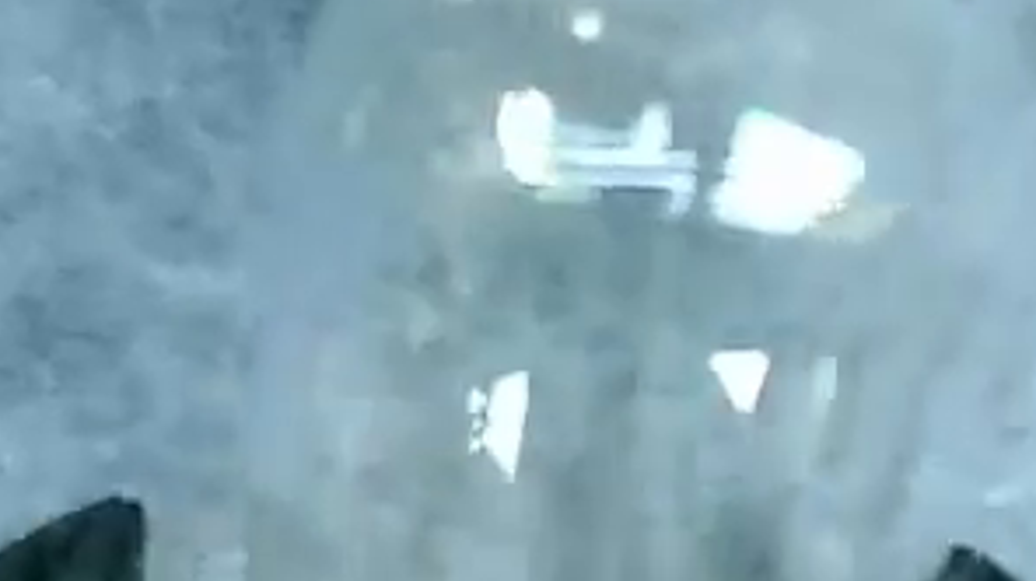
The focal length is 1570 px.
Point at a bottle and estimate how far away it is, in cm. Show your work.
Position in the image: (603, 232)
Edge pixels: (272, 320), (928, 371)
Apparent size = sqrt((928 - 272)^2 + (371 - 320)^2) = 658 px
Actual size ≈ 4.9 cm
Depth = focal length * actual size / apparent size = 1570 * 4.9 / 658 = 11.7 cm
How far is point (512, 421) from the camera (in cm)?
12.0
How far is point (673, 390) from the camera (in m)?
0.118
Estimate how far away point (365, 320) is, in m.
0.117
